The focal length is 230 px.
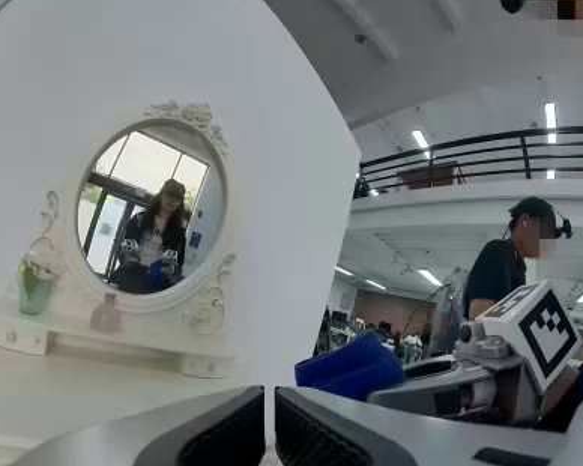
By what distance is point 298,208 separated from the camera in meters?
1.00

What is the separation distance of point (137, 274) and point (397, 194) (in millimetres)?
3293

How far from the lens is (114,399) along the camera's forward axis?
12.54 inches

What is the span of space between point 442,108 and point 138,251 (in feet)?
17.82

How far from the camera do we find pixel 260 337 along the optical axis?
841mm

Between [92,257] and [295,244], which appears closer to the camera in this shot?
[92,257]

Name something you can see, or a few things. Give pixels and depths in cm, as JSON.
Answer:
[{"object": "cloth", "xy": [350, 366], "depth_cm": 16.7}]

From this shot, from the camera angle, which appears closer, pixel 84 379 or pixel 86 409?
pixel 86 409

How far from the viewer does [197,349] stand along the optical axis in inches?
23.81

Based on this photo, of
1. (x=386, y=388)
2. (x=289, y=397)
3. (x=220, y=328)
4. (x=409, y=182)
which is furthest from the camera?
(x=409, y=182)

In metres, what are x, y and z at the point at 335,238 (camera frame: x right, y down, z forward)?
(0.234, 0.025, 1.191)

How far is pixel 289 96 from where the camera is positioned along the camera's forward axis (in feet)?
3.26

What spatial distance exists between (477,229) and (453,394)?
10.154ft

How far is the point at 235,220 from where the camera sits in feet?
2.59

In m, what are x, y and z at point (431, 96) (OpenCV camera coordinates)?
(2.381, -2.399, 3.391)

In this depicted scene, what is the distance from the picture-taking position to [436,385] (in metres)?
0.13

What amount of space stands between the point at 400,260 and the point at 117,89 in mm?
4719

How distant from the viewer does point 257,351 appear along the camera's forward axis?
828 mm
